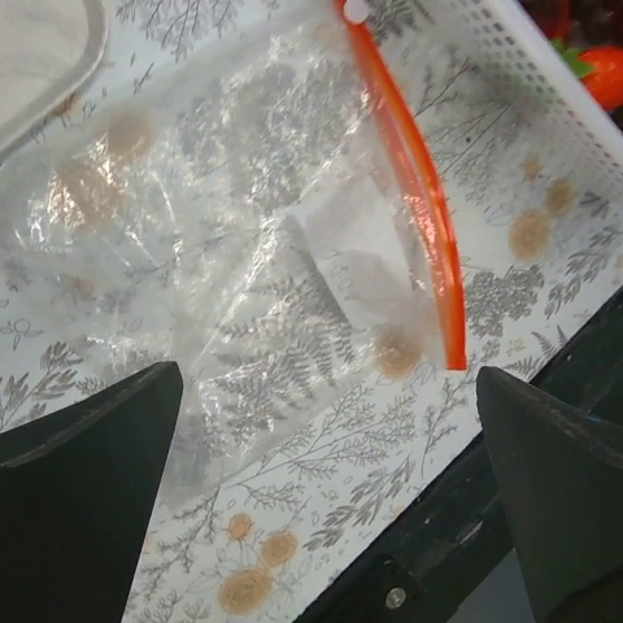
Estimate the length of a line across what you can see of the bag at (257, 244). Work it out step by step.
Physical size ≈ 25.7 cm
Opposite edges: (67, 335), (432, 162)
Size in pixels = √((432 − 67)² + (335 − 162)²) = 404 px
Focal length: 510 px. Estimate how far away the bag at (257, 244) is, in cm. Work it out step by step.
Depth = focal length × physical size / size in pixels = 510 × 25.7 / 404 = 32.4 cm
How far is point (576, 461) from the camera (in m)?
0.090
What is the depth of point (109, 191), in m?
0.296
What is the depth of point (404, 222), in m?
0.370
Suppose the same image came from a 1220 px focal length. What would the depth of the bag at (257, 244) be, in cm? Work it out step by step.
Depth = focal length × physical size / size in pixels = 1220 × 25.7 / 404 = 77.6 cm
